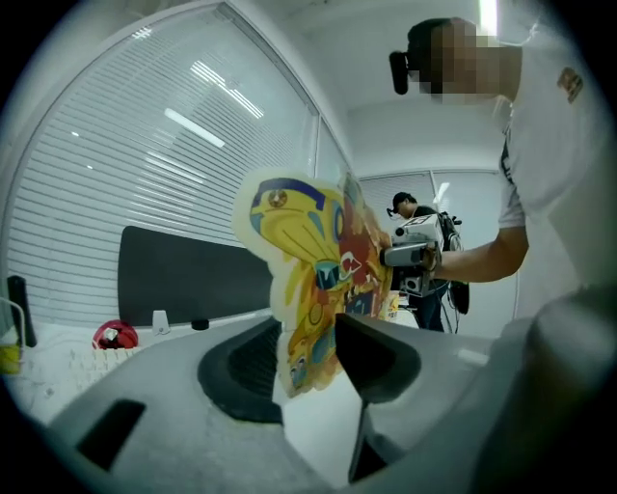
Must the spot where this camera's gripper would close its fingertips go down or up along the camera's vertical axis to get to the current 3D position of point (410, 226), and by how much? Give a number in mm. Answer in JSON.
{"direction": "up", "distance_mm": 91}

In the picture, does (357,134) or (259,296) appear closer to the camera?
(259,296)

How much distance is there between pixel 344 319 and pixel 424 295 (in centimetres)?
24.2

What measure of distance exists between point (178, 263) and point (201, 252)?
0.239 feet

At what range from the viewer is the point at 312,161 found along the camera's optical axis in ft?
3.319

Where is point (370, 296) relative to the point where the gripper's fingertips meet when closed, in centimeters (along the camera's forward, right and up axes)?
(6.1, 7.2, -1.3)

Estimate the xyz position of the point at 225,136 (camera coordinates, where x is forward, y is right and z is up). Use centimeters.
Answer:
(43.1, -31.4, 41.0)

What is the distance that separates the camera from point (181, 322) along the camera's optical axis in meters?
0.302

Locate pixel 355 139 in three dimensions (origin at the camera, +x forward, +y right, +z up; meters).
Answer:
(2.274, 0.868, 1.944)

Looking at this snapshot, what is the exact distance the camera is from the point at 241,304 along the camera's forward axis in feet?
1.576

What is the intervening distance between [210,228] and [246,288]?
0.248 metres

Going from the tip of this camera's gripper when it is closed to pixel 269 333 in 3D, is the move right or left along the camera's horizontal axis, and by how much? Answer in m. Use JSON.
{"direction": "left", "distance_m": 0.030}

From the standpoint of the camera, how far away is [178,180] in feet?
1.060

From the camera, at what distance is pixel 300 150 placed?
2.845 ft

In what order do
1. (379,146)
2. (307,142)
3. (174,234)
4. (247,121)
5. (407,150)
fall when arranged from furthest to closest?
(379,146)
(407,150)
(307,142)
(247,121)
(174,234)

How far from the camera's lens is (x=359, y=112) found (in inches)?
89.56

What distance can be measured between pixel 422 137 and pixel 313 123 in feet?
6.742

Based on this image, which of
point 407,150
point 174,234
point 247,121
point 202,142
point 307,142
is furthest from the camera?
point 407,150

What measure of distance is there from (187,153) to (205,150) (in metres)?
0.067

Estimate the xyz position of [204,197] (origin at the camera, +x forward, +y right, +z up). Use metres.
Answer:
(0.400, -0.333, 0.153)

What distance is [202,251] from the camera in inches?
14.43

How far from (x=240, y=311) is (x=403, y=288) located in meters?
0.513

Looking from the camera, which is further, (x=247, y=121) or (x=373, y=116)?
(x=373, y=116)

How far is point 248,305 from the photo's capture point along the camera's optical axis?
1.659ft

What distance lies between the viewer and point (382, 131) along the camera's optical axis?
2.035 m

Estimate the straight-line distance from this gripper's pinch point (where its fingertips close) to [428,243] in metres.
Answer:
0.242

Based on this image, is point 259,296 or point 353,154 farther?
point 353,154
